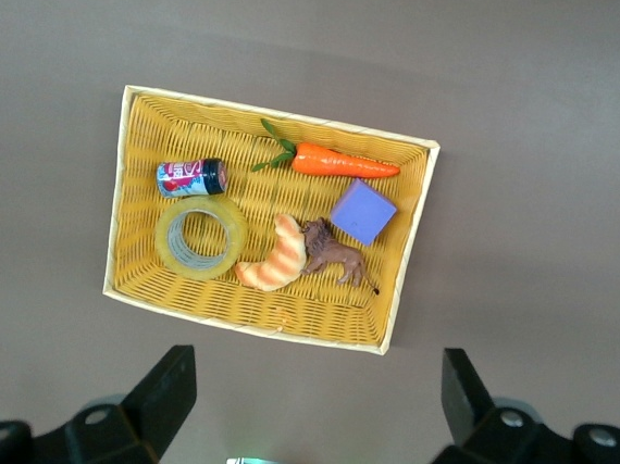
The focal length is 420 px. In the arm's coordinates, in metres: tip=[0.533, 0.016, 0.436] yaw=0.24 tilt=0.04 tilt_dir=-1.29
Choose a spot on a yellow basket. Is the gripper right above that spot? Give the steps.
Yellow basket: at (272, 116)
Going straight down, the gripper lands at: (338, 207)
Error right in the image: about -0.079 m
Error up in the image: about 0.113 m
Image right, in the arm's axes = (cos(yaw), sin(yaw)) = (cos(0.24), sin(0.24)) = (0.971, 0.238)
Image up, in the arm's axes = (-sin(yaw), cos(yaw)) = (-0.238, 0.971)
Move = error right * image right + error up * image up = -0.079 * (0.971, 0.238) + 0.113 * (-0.238, 0.971) = (-0.104, 0.091) m
Target = tip + move = (0.533, 0.016) + (-0.104, 0.091) = (0.429, 0.107) m
Distance to move = sqrt((-0.104)^2 + 0.091^2) = 0.138 m
Lined up (within 0.02 m)? 0.138 >= 0.02, so no
